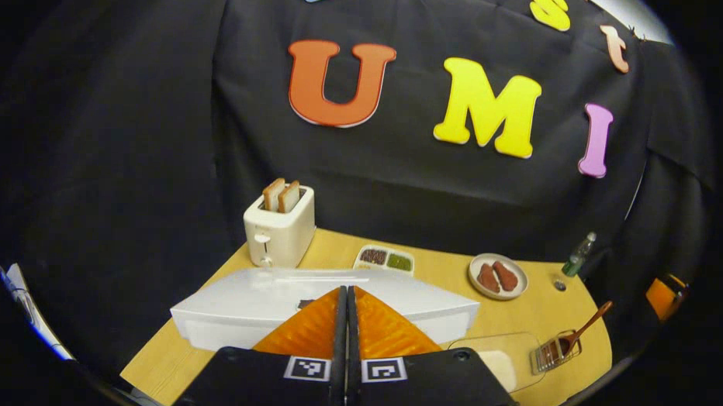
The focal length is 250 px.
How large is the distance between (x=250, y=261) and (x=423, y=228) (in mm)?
523

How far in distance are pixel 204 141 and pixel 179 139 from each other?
0.093 metres

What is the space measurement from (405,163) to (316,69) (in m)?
0.405

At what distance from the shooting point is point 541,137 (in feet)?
1.963

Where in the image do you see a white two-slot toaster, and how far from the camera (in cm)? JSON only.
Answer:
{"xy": [280, 230], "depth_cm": 47.9}

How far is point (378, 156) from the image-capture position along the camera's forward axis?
2.256 ft

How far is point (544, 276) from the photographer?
1.882 ft

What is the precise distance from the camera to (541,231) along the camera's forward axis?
0.712m

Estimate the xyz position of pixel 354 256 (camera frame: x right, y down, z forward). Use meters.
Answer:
(-0.017, 0.161, 0.635)

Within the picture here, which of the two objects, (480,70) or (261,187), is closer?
(480,70)

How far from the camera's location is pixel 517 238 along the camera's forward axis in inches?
29.39

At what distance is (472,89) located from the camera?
0.576 metres

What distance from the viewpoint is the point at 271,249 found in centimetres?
50.2

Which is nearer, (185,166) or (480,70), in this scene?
(480,70)

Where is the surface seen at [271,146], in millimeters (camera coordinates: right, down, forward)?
(-273, -194, 697)

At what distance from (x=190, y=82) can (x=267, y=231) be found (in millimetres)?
549

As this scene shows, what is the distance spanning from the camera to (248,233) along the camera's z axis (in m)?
0.501

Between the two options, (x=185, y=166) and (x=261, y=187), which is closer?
(x=185, y=166)
